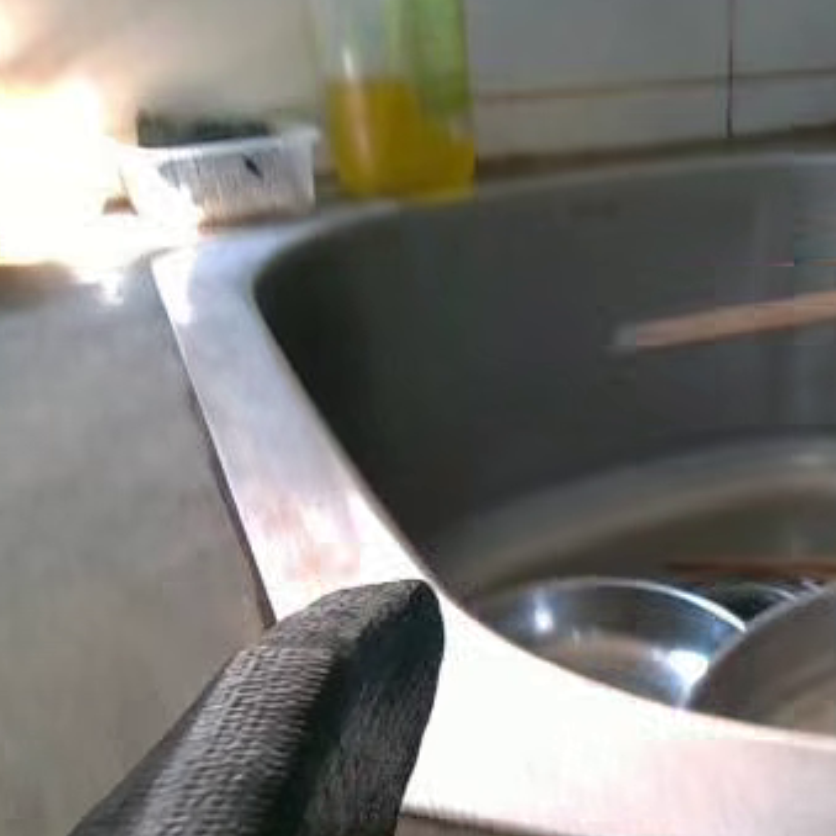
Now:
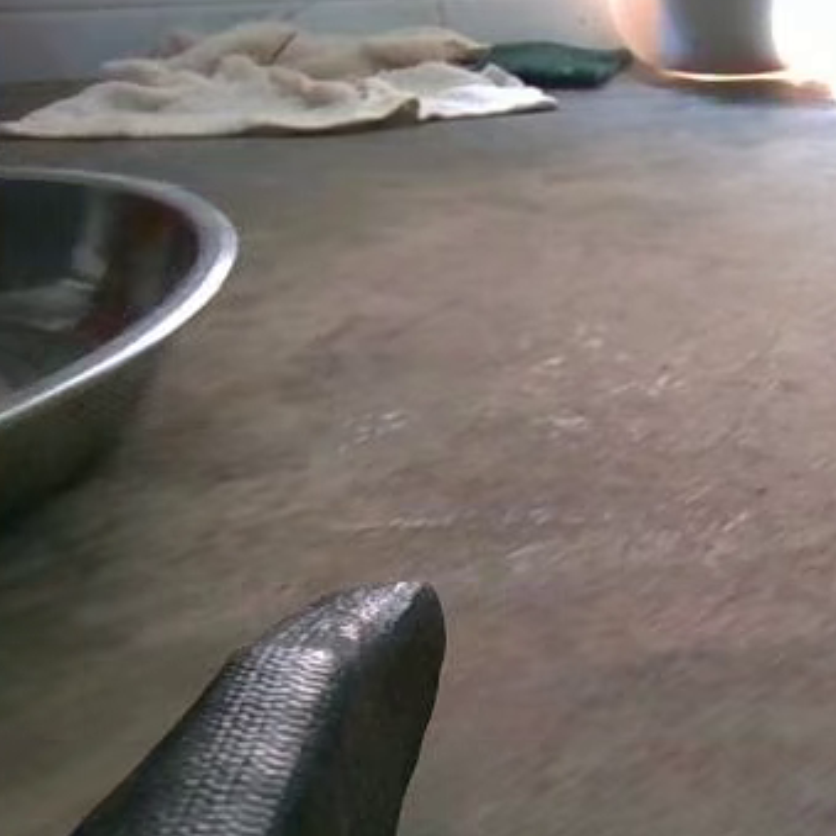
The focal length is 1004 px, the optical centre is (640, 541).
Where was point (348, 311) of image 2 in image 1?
out of view
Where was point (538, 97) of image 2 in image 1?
out of view
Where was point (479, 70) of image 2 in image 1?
out of view
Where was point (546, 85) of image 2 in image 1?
out of view
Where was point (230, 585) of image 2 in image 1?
out of view
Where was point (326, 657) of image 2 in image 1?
on the gripper
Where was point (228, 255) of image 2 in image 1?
out of view
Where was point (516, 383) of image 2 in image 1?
out of view
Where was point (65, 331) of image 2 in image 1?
out of view
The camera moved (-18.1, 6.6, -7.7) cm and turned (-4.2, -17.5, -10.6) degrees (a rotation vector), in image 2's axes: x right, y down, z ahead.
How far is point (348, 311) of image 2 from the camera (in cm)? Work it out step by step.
Match in image 1: out of view, so can't triangulate
Depth ≈ 26.6 cm
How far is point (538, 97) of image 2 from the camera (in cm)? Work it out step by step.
Match in image 1: out of view, so can't triangulate
Depth ≈ 50.1 cm
